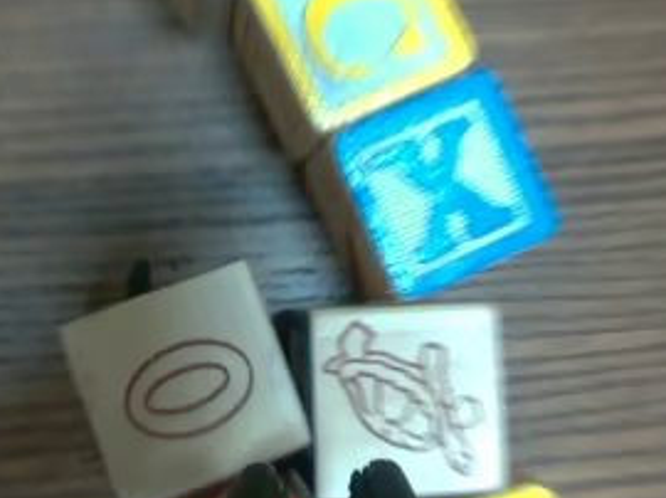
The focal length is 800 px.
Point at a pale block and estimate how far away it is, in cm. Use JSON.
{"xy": [176, 356], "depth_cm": 12.0}
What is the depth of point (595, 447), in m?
0.160
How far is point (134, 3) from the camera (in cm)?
15.7
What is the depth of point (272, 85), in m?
0.142
